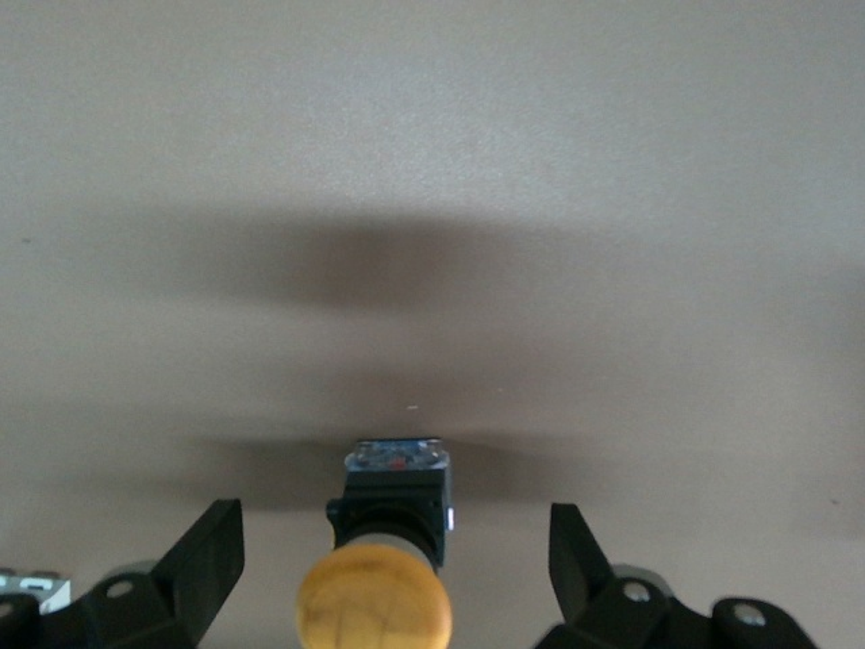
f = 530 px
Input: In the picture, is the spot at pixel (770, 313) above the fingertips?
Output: Yes.
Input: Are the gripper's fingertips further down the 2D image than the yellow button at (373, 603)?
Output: No.
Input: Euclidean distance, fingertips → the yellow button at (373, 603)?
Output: Close to 4.1 centimeters.
